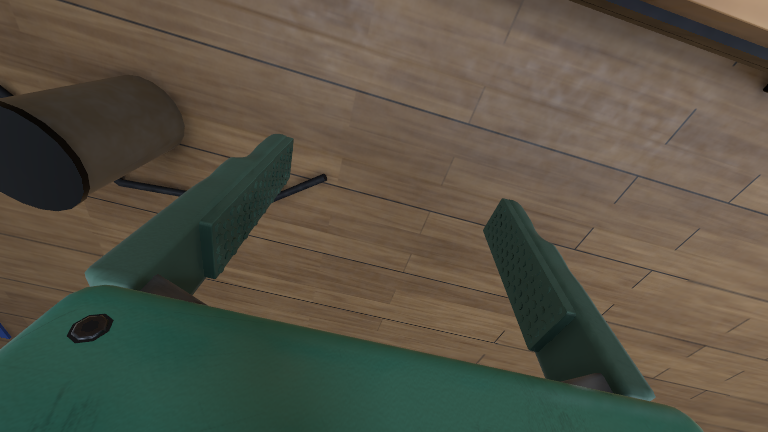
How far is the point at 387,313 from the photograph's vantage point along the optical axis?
178.2 cm

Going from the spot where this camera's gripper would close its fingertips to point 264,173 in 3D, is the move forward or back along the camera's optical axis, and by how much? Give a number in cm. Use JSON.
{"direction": "back", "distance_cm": 3.9}

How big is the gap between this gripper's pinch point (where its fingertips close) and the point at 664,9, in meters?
0.448

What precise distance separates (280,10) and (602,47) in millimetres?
1071

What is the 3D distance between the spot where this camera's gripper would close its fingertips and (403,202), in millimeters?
1189

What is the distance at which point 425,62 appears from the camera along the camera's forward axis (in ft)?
3.308

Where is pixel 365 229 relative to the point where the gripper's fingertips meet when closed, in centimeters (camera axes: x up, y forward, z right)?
(-8.1, 128.4, -9.8)

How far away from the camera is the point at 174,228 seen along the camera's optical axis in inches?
2.79

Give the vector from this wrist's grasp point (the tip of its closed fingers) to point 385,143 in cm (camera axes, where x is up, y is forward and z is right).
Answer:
(28.2, 103.4, 0.0)

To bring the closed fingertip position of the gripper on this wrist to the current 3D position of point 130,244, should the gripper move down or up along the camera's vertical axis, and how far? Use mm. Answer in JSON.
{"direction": "down", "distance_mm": 20}

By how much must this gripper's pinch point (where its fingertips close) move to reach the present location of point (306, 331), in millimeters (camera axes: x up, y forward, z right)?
(-33, -99, -18)

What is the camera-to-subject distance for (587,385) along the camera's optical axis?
0.234 ft

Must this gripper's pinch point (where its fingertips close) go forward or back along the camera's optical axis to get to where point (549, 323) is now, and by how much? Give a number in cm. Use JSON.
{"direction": "back", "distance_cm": 5.2}

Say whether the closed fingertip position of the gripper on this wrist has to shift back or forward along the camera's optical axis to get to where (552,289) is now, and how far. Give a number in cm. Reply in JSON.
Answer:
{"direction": "back", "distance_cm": 5.0}

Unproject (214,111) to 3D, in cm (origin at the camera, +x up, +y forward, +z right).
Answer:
(41.5, 114.6, -67.4)

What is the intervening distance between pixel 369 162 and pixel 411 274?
688mm

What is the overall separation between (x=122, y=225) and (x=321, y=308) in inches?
45.08

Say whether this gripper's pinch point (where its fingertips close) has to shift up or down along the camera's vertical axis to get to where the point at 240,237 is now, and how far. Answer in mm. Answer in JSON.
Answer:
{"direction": "down", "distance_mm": 21}

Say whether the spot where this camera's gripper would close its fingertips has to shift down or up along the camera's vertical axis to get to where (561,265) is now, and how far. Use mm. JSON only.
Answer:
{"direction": "down", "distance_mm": 33}

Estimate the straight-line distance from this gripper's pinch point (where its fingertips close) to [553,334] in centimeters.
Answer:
8.9
